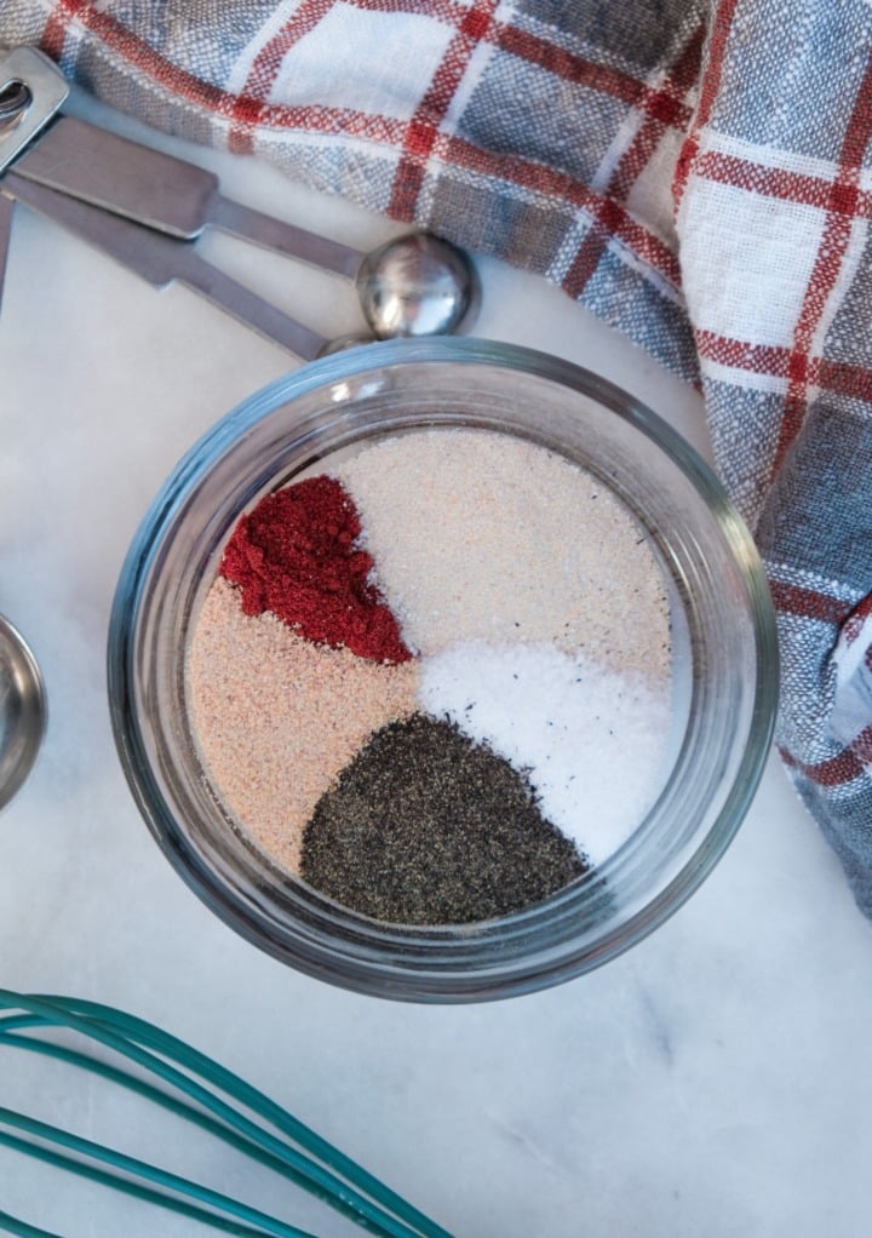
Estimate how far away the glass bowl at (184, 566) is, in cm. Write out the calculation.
Edges: (106, 671), (780, 671)
Actual size ≈ 12.8 cm
Apparent size = 780 - 106 = 674 px
Focal length ≈ 2960 px
Distance from the camera = focal length * actual size / apparent size = 2960 * 12.8 / 674 = 56.2 cm
